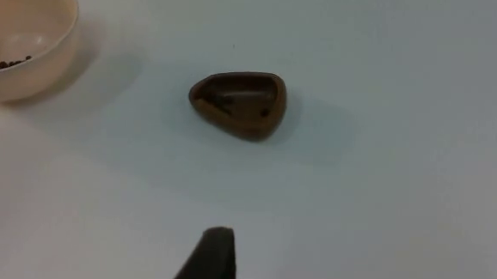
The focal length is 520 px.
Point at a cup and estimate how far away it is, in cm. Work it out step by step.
Location: (239, 104)
Endpoints: (192, 106), (286, 106)
Size in pixels = 286 - 192 = 94 px
Real size ≈ 8.9 cm
Distance from the camera = focal length * real size / size in pixels = 520 * 8.9 / 94 = 49.2 cm
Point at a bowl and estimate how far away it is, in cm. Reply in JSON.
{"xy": [21, 37], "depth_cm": 57.3}
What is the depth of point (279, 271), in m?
0.402
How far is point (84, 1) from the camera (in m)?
0.631
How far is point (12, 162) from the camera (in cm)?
47.7
